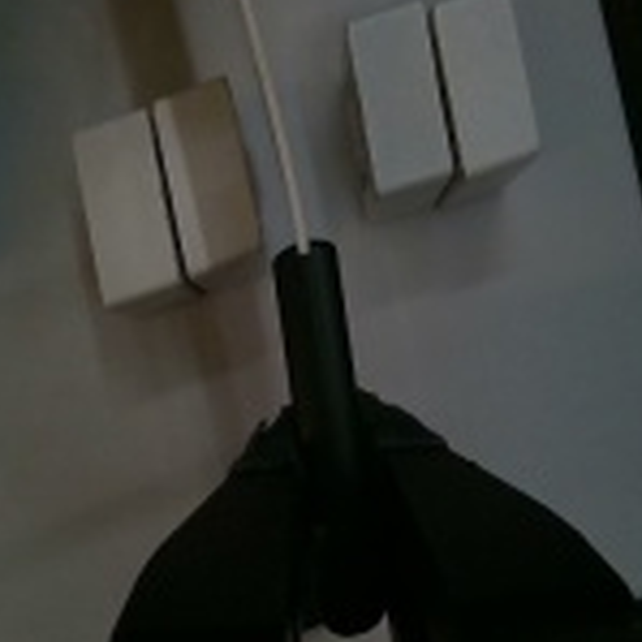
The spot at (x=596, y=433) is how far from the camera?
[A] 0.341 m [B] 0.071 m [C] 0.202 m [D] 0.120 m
C
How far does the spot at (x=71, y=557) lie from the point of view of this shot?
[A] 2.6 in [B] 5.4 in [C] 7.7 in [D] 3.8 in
C
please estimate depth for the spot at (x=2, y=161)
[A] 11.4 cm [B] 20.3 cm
B
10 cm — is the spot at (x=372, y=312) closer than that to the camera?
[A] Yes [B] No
B
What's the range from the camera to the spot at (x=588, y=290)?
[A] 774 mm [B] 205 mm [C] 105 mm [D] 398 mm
B
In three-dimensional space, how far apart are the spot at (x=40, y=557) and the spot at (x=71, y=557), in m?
0.009 m
